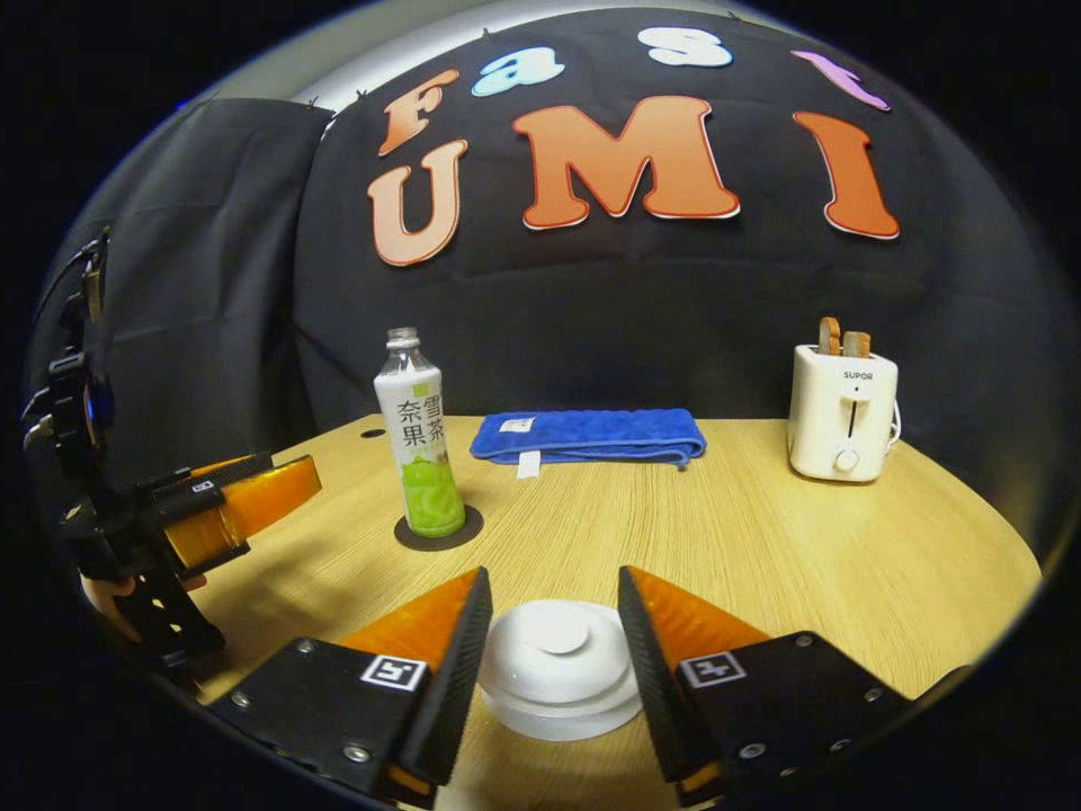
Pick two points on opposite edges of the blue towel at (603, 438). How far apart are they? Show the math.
Real size ≈ 37.7 cm
Opposite edges: (474, 438), (703, 438)
Size in pixels = 703 − 474 = 229 px
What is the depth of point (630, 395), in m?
0.679
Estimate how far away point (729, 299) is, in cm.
54.1
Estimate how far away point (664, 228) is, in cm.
53.4
